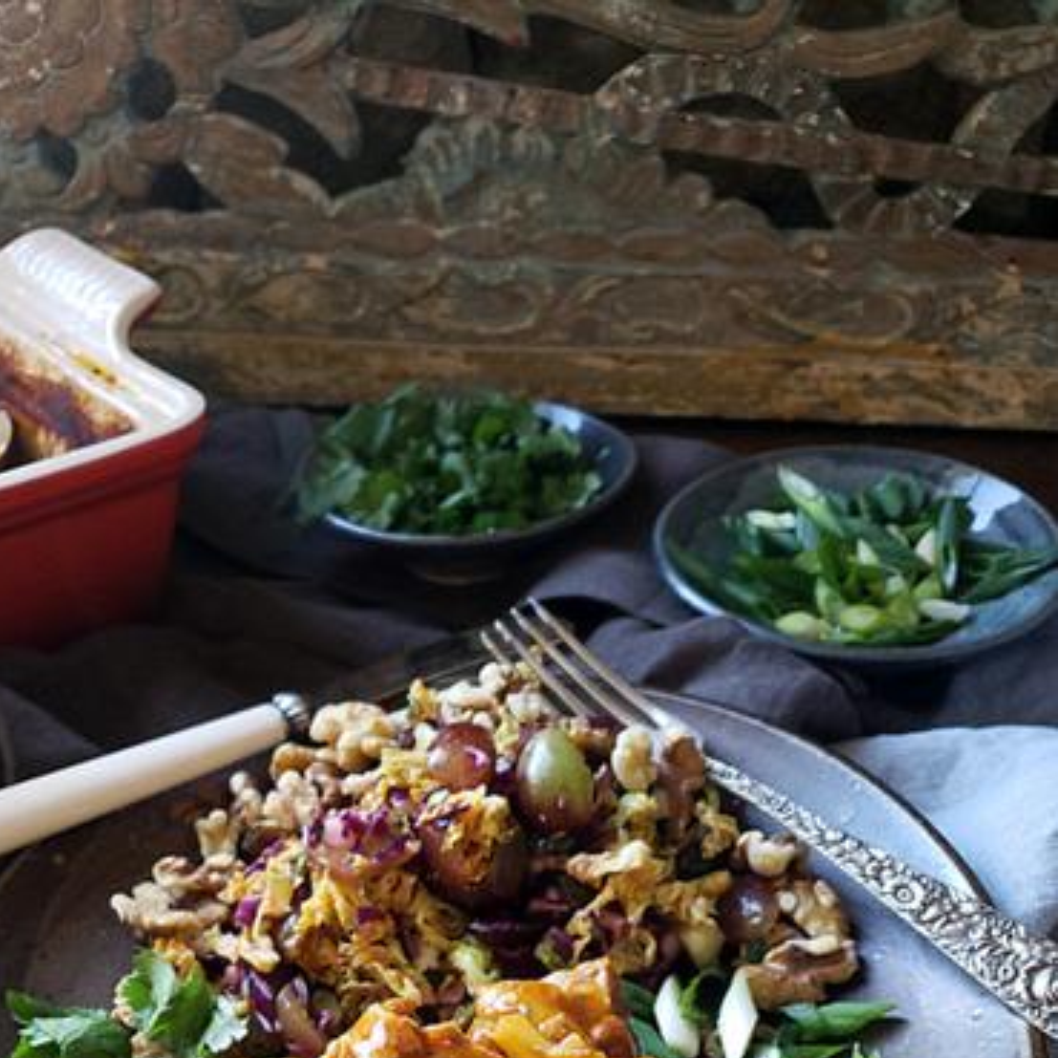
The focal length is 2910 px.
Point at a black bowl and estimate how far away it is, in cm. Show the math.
Location: (508, 543)
Edge pixels: (405, 563), (635, 448)
Apparent size = sqrt((635 - 405)^2 + (563 - 448)^2) = 257 px
Actual size ≈ 8.4 cm
Distance = focal length * actual size / apparent size = 2910 * 8.4 / 257 = 95.1 cm
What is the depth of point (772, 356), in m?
1.054
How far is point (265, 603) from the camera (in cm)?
94.0
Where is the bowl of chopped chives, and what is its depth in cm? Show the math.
Location: (460, 477)
Edge pixels: (293, 488), (635, 468)
Apparent size = sqrt((635 - 293)^2 + (488 - 468)^2) = 343 px
Actual size ≈ 11.5 cm
Distance = focal length * actual size / apparent size = 2910 * 11.5 / 343 = 97.6 cm
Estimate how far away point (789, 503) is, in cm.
96.4
